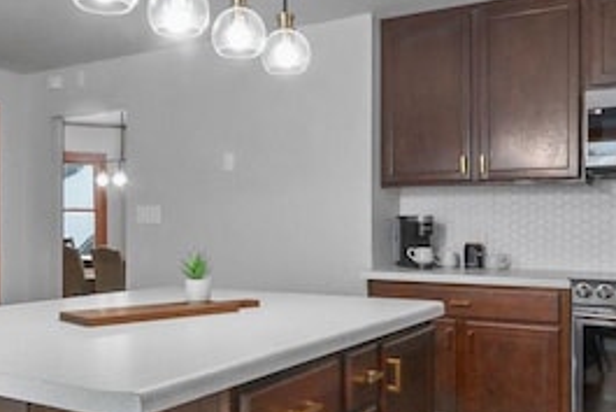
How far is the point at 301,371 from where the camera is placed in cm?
166

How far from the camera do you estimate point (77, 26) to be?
437cm

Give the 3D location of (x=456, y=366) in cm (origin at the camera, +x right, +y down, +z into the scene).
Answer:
(74, 82, 367)

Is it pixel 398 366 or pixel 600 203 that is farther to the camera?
pixel 600 203

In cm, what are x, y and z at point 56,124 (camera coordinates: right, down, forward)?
(-202, -65, 564)

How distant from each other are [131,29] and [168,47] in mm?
522

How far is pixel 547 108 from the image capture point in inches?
150

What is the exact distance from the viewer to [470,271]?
408 centimetres

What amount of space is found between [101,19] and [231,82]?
35.8 inches

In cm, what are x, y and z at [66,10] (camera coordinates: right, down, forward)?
(-139, -111, 406)

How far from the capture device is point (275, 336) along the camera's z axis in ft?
5.65

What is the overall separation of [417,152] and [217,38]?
82.8 inches

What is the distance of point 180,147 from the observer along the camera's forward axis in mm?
4895

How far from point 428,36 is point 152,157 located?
206 centimetres

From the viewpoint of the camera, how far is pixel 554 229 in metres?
4.10

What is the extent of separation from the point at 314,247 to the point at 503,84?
139cm

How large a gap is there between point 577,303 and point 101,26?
3.10m

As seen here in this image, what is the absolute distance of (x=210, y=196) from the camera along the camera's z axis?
4.76 m

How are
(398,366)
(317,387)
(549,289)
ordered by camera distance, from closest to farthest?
(317,387) → (398,366) → (549,289)

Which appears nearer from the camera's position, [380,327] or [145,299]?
[380,327]

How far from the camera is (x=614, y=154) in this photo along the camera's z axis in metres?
3.61

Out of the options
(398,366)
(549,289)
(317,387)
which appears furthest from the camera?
(549,289)

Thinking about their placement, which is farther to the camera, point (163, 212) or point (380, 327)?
point (163, 212)
